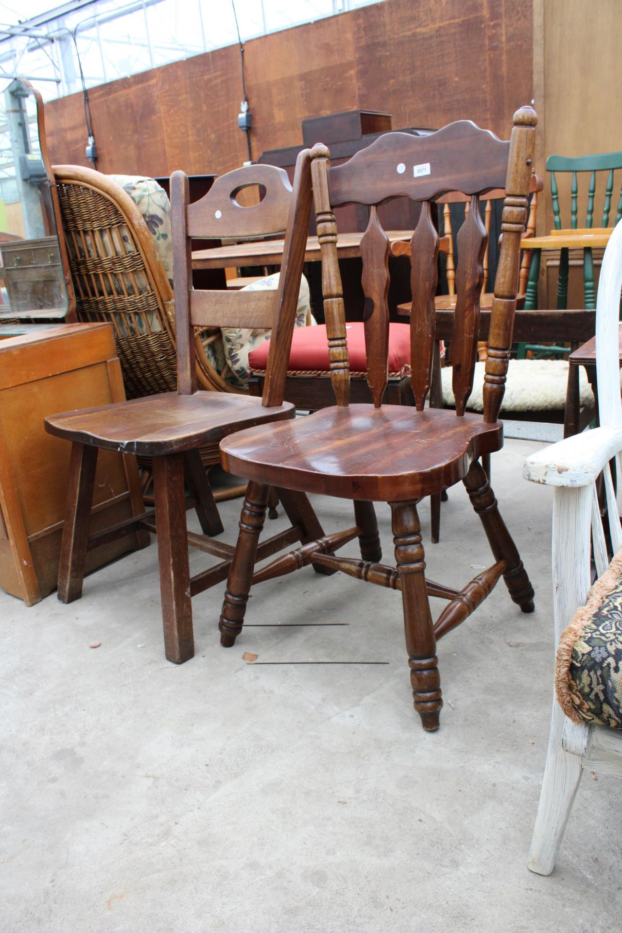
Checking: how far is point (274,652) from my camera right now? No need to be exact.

Point (274,652) appears at a camera distance of 2.1 metres.

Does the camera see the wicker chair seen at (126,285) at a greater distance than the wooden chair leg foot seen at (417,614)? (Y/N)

Y

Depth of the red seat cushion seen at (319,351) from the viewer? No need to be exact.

From where the picture was taken, the red seat cushion seen at (319,351) is about 2.7 metres away.

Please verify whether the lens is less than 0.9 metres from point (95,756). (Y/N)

N

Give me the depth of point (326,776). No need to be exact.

From the lens, point (326,776) is about 1.8 metres away.

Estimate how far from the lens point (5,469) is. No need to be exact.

From where the picture was taken, point (5,469) is about 2.3 metres away.

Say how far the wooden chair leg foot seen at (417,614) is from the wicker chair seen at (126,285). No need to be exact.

The estimated distance from the wicker chair seen at (126,285) to the wooden chair leg foot seen at (417,614) is 1.3 metres.

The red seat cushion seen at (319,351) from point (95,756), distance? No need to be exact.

distance from the red seat cushion seen at (319,351) to point (95,756) is roughly 1.2 metres

